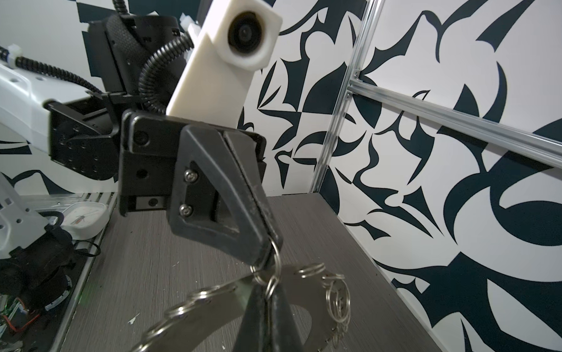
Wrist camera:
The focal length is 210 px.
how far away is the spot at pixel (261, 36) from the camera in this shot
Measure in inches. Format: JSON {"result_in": 4.5}
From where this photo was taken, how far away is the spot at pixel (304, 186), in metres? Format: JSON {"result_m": 0.923}
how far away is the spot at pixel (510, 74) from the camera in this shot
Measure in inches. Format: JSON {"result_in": 15.8}
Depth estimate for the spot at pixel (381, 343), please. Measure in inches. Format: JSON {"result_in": 17.8}
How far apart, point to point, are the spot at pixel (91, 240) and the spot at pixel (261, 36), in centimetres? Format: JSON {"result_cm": 62.4}
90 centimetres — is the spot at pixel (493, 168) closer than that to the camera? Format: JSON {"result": true}
